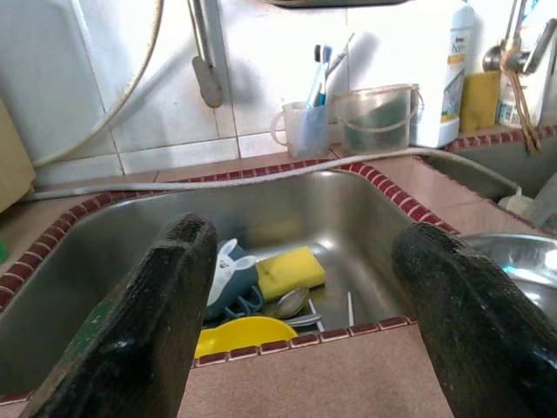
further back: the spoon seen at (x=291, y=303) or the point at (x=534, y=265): the spoon seen at (x=291, y=303)
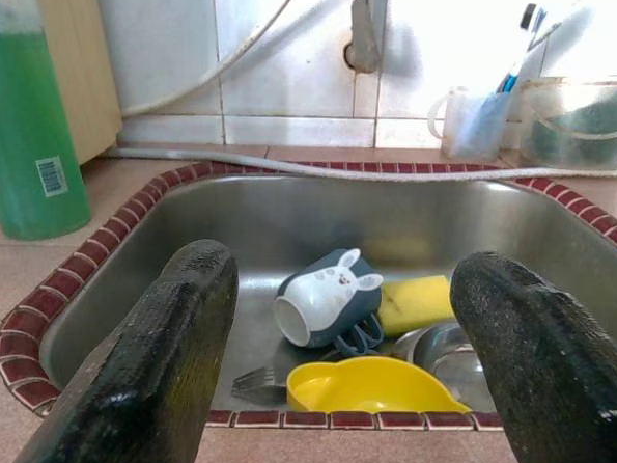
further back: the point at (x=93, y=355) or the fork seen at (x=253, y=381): the fork seen at (x=253, y=381)
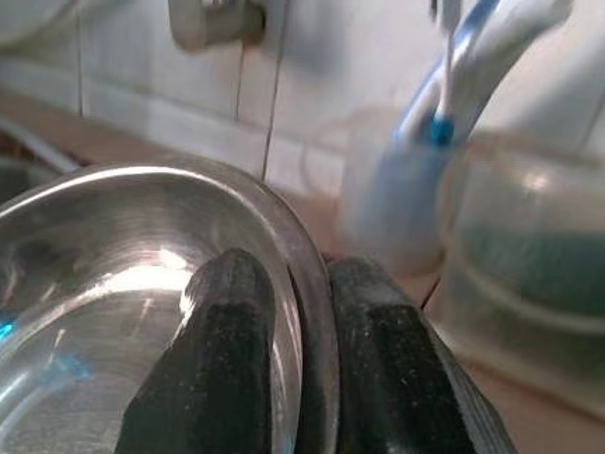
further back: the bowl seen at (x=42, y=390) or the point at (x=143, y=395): the bowl seen at (x=42, y=390)
